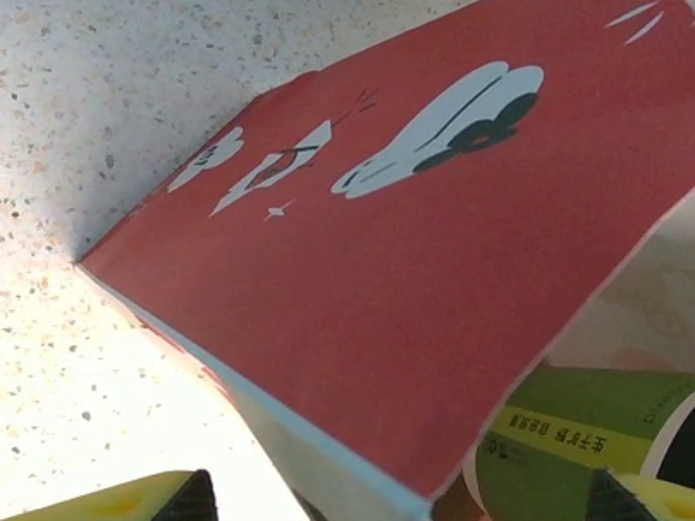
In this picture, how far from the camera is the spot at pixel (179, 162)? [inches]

11.5in.

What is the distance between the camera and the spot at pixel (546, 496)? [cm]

19.3cm.

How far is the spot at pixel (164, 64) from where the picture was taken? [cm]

28.9cm.

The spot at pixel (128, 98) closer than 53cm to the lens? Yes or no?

Yes.

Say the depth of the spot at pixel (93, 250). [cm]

27.4cm.

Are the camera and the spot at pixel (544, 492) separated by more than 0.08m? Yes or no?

Yes.

